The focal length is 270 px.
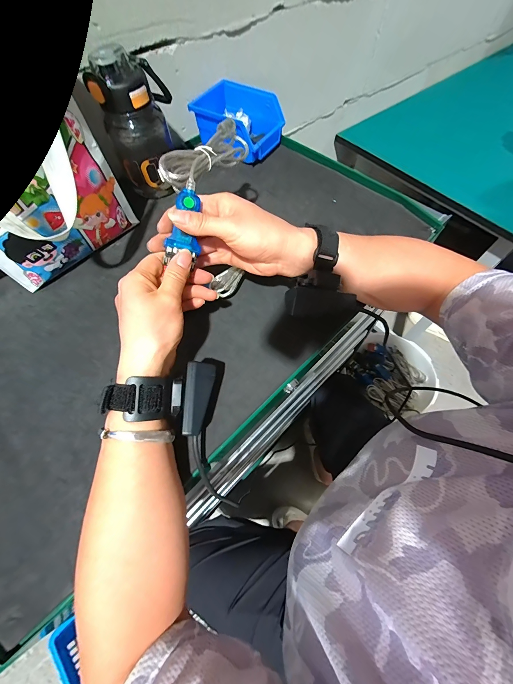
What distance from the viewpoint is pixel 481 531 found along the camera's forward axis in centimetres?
16.5

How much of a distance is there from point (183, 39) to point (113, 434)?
60.4 centimetres

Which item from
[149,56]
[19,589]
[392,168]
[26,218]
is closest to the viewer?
[19,589]

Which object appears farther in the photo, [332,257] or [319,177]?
[319,177]

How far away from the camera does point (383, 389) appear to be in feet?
3.044

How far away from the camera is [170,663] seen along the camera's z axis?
17.4 centimetres

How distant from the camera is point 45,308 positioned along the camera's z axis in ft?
1.210

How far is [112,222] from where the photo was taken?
391 mm

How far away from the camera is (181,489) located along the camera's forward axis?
9.57 inches

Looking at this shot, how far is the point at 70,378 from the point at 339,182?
0.502 metres

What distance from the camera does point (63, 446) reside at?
0.281 metres

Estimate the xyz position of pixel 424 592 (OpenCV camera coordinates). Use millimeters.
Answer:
(97, 144, 155)

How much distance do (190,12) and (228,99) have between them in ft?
0.392

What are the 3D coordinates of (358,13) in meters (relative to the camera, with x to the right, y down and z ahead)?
(0.221, -0.713, 0.585)

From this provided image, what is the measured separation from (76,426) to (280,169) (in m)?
0.515

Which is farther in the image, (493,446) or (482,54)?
(482,54)

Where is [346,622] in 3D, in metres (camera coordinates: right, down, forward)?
(0.060, 0.187, 0.180)

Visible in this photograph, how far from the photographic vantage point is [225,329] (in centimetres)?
33.9

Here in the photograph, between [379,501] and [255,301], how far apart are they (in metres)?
0.254

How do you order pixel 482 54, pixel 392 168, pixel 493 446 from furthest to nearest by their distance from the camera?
pixel 482 54, pixel 392 168, pixel 493 446

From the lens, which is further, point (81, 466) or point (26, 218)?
point (26, 218)

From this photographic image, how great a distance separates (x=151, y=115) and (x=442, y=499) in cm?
57.2

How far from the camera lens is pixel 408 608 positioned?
0.150m
